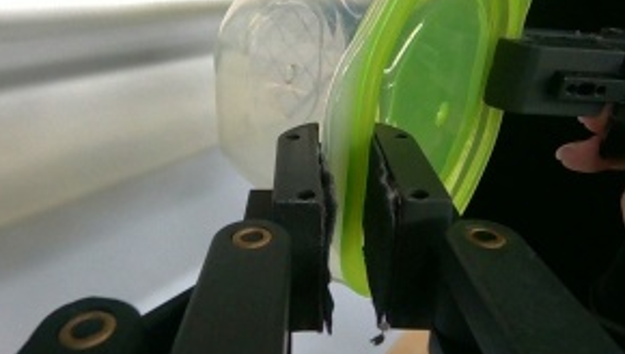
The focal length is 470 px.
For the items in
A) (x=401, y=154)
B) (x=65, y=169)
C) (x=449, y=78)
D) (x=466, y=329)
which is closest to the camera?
(x=466, y=329)

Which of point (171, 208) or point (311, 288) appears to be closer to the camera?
point (311, 288)

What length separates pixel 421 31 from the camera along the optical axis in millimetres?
151

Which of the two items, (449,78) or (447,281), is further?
(449,78)

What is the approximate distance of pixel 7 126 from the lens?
11.19 inches

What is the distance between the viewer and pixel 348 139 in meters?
0.100

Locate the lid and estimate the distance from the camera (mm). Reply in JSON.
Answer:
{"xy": [427, 74], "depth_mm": 160}

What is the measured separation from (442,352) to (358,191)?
0.132 feet

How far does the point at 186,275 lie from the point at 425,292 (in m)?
0.283

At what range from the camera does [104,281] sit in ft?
0.980

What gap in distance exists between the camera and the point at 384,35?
0.096 meters

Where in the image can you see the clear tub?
(294, 74)

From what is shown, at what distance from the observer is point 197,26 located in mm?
423

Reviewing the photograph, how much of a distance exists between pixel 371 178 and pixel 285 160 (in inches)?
0.73

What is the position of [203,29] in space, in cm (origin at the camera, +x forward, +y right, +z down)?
(42.8, -10.3, -13.9)

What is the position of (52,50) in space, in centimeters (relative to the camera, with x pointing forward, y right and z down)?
(32.3, -18.7, -9.1)

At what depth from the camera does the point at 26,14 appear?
1.052 feet

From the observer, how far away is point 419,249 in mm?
77

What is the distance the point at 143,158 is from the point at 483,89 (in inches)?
9.93
